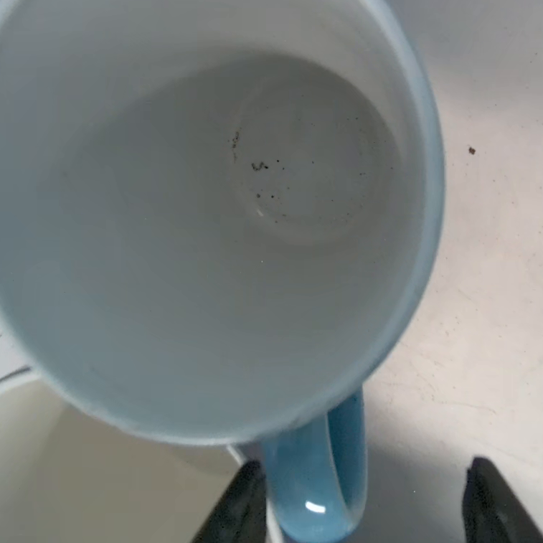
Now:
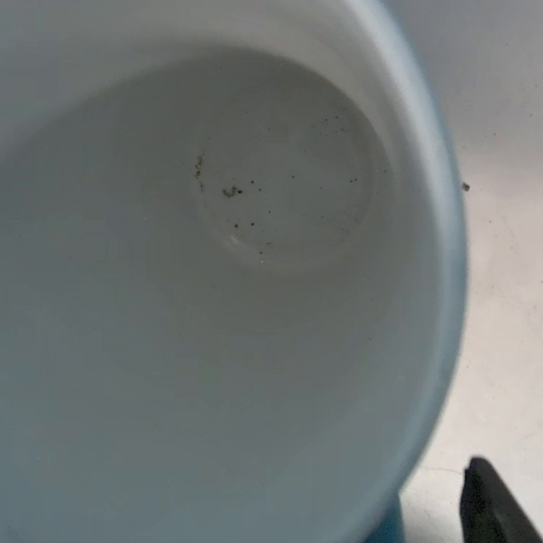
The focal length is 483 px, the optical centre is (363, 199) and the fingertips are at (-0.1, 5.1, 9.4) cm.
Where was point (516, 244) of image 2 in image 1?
[516, 199]
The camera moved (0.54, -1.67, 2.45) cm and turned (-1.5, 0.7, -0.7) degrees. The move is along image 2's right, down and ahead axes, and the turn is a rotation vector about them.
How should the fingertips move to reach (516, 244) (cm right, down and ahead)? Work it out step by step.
In image 1: (516, 199)
Lens distortion: small, but non-square pixels can throw off triangulation
Estimated depth ≈ 15.2 cm
Right of the camera = (x − centre x) × depth ÷ focal length = (516 − 363) × 15.2 ÷ 483 = 4.8 cm
Down from the camera = (y − centre y) × depth ÷ focal length = (244 − 199) × 15.2 ÷ 483 = 1.4 cm
Offset = (right, down, depth) − fingertips = (4.8, 1.4, 15.2) − (-0.1, 5.1, 9.4) = (4.9, -3.7, 5.8) cm
Between the fingers? no
